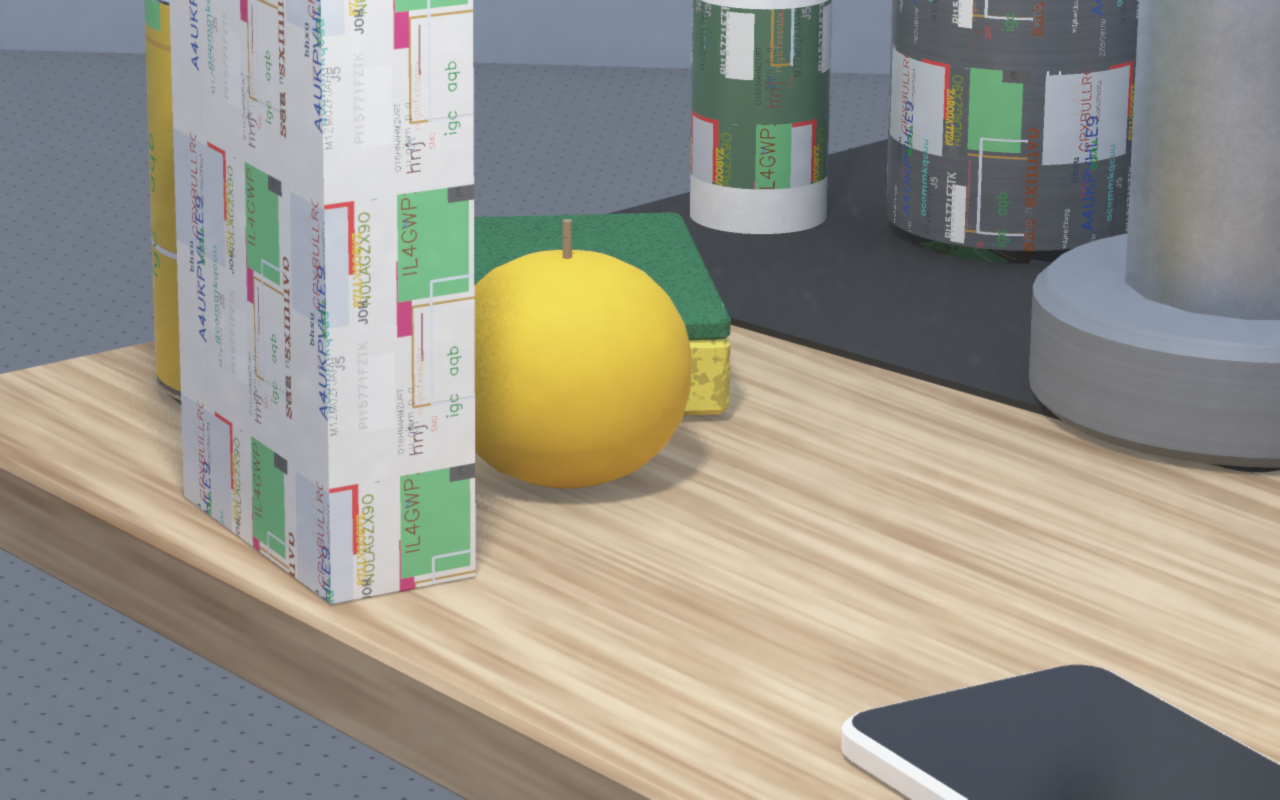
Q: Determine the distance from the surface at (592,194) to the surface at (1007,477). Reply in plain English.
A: From the surface at (592,194) to the surface at (1007,477) it is 285.4 centimetres.
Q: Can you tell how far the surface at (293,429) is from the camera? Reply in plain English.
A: The surface at (293,429) sits 96.9 centimetres from the camera.
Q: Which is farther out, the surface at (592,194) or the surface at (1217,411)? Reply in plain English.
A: Of the surface at (592,194) and the surface at (1217,411), the one with the larger depth is the surface at (592,194).
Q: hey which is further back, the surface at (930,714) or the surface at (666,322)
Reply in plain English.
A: For the surface at (930,714) versus the surface at (666,322), the deeper object is the surface at (666,322).
